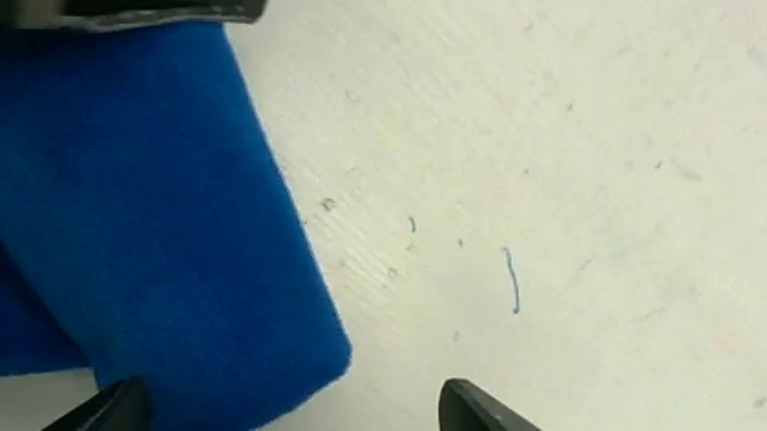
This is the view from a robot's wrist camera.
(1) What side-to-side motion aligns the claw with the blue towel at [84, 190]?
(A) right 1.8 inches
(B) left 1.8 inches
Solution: (B) left 1.8 inches
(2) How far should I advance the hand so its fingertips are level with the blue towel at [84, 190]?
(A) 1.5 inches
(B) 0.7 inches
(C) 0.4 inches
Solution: (A) 1.5 inches
